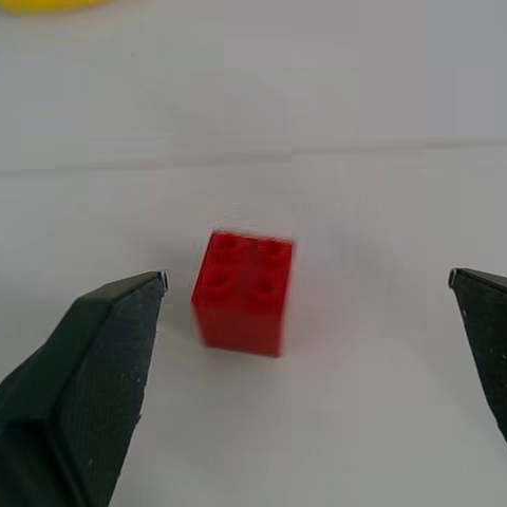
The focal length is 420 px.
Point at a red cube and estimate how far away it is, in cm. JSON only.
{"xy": [243, 292], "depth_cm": 13.9}
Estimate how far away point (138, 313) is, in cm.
8.6
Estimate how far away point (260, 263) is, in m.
0.145
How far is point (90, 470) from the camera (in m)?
0.064
